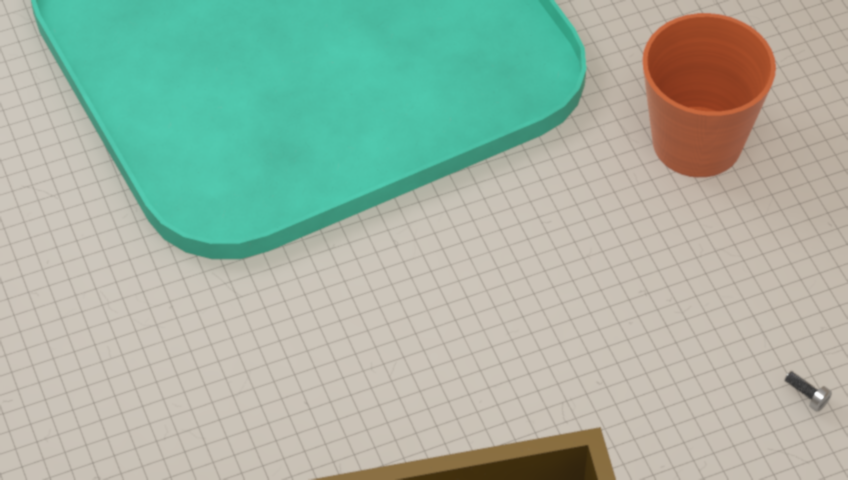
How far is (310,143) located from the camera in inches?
60.43

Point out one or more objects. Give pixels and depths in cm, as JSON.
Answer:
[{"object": "cup", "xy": [708, 81], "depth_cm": 153.5}]

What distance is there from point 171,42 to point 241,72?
53 millimetres

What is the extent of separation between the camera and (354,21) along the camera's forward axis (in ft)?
5.230

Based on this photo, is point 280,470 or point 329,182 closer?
point 280,470

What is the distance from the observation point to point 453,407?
1.425 metres

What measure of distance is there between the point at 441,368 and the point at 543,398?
0.063 m

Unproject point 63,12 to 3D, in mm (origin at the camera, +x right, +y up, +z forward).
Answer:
(-237, 150, 1598)

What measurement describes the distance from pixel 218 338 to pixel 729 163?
0.338m

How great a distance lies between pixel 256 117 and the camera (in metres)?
1.547

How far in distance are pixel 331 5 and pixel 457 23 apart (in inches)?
3.32

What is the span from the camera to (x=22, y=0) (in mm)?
1608

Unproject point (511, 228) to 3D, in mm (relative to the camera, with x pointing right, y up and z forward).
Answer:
(54, 7, 1500)

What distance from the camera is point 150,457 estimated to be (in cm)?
140.5

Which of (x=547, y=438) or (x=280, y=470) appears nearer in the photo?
(x=547, y=438)

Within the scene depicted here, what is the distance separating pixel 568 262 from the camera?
1485 millimetres

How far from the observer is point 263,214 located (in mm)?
1502

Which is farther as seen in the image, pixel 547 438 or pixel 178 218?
pixel 178 218
